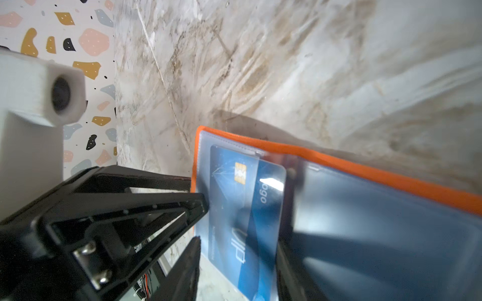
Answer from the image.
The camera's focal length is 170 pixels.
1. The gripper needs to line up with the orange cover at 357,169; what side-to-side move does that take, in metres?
For the orange cover at 357,169: 0.051 metres right.
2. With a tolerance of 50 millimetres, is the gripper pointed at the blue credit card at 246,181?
Yes
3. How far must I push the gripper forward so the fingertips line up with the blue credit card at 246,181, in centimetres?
The blue credit card at 246,181: 1.5 centimetres.
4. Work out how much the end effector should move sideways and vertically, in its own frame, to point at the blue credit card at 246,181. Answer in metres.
The gripper should go 0.006 metres right and 0.030 metres up.
